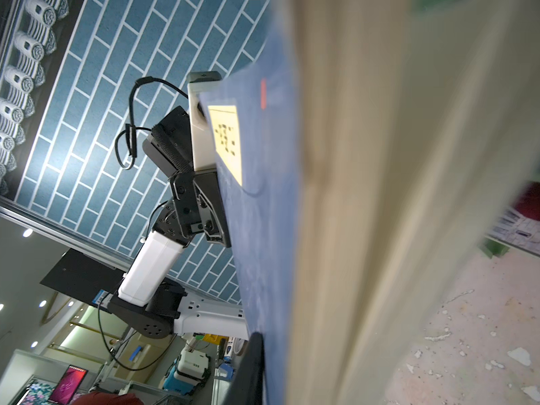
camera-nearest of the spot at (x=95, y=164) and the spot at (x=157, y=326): the spot at (x=157, y=326)
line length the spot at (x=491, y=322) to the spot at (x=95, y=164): 899 millimeters
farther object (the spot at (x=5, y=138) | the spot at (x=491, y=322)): the spot at (x=5, y=138)
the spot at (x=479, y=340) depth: 304 millimeters
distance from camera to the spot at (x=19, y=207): 664 millimeters
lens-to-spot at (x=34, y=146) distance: 621 millimeters
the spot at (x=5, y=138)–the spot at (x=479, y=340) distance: 1066 millimeters
